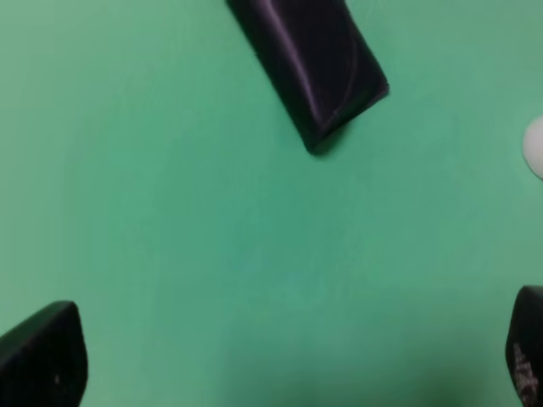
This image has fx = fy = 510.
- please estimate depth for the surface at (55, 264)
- About 31.6 cm.
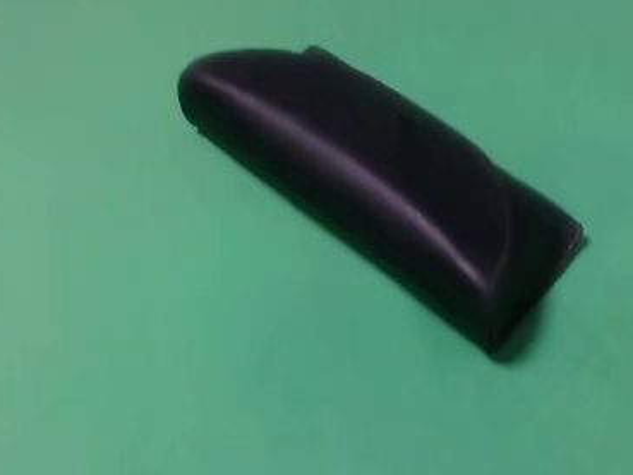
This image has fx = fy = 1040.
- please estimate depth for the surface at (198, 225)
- About 43.8 cm.
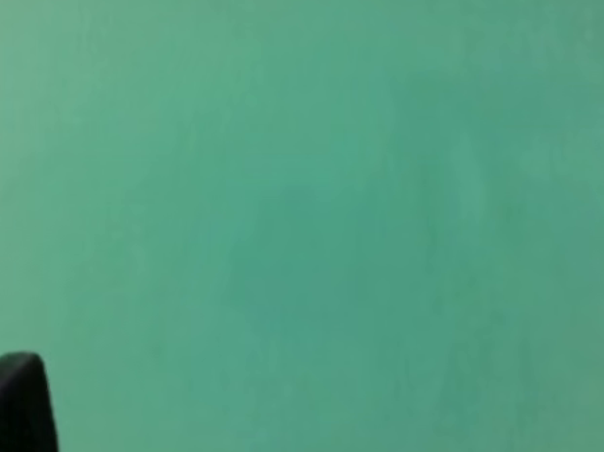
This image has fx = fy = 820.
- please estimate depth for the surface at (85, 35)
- About 44.7 cm.
